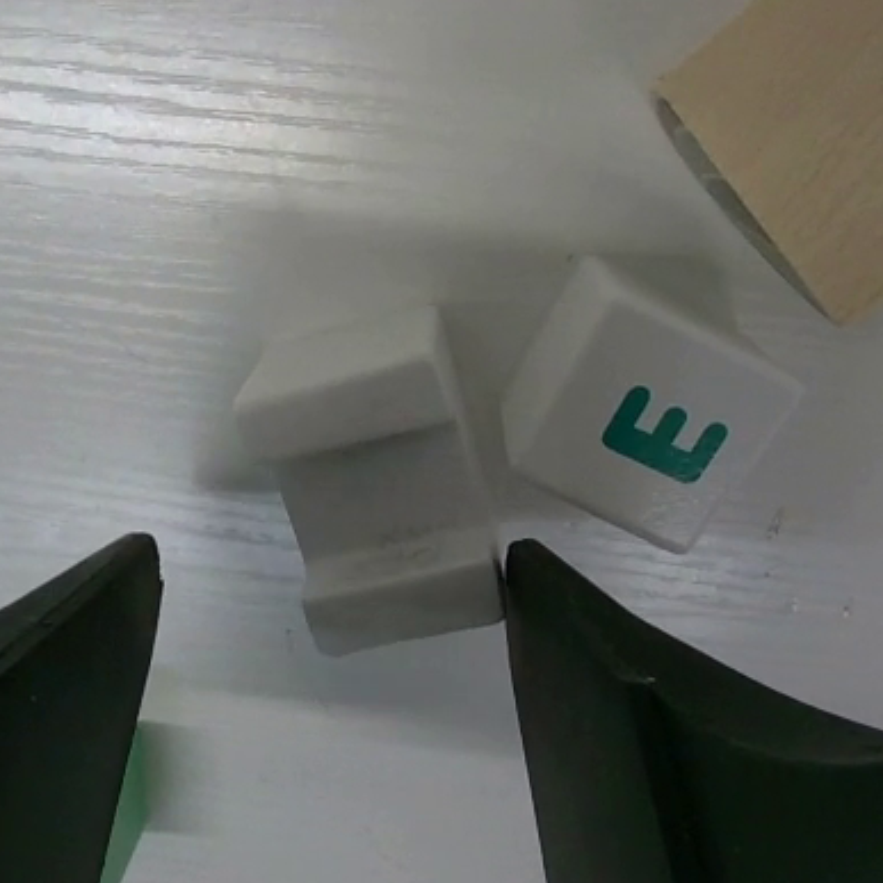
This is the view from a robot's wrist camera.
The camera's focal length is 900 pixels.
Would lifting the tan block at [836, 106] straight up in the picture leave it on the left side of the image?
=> no
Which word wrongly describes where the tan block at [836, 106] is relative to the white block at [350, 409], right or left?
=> left
